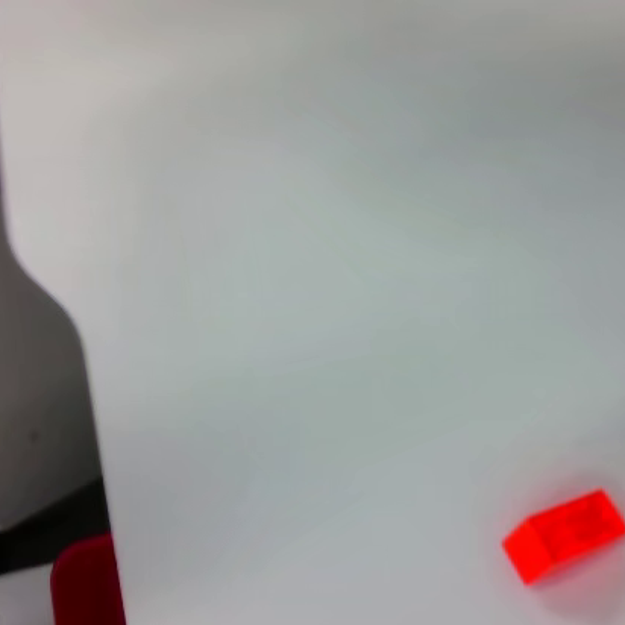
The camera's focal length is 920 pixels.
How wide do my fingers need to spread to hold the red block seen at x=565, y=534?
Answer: roughly 0.6 inches
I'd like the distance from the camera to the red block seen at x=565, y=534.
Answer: roughly 10.7 inches
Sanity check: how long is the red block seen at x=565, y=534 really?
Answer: roughly 1.4 inches
